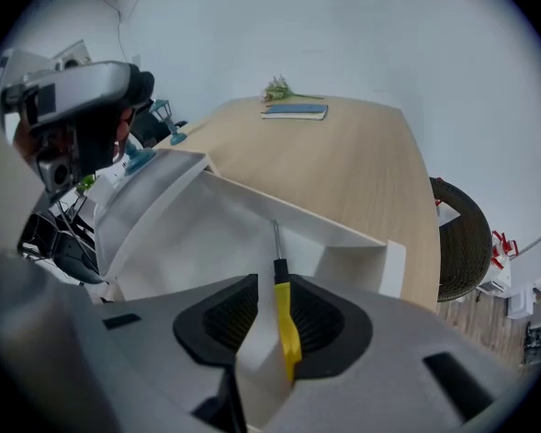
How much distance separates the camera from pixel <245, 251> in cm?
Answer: 16.7
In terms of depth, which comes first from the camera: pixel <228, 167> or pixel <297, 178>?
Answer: pixel <297, 178>
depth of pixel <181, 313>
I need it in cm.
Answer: 5.2
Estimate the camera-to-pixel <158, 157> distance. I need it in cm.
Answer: 20.9
